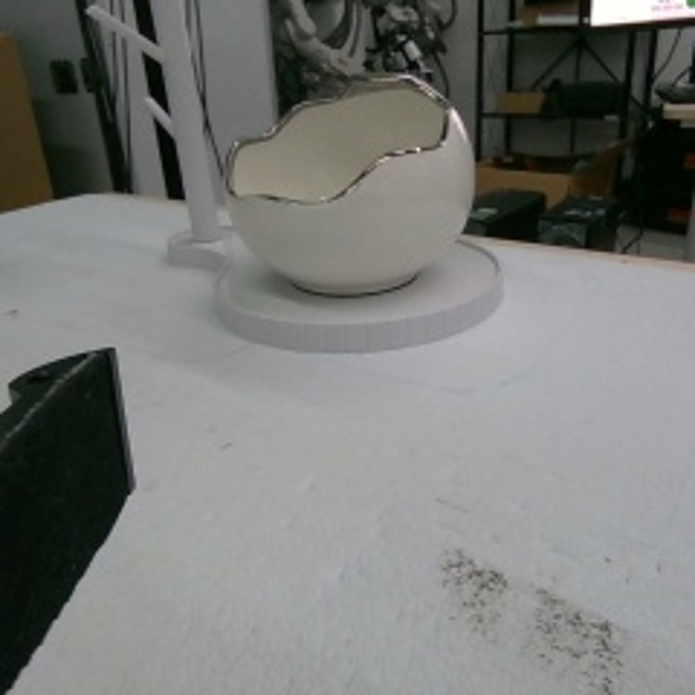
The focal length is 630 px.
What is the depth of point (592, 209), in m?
1.71
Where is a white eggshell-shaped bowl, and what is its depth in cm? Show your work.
Pixel: (305, 218)
Edge pixels: (244, 240), (468, 145)
Apparent span = sqrt((468 - 244)**2 + (240 - 145)**2) = 243 px
Actual span ~ 12.0 cm
Distance = focal length * actual span / apparent span = 630 * 12.0 / 243 = 31.1 cm
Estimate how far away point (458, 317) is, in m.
0.31
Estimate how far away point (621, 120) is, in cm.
259.7
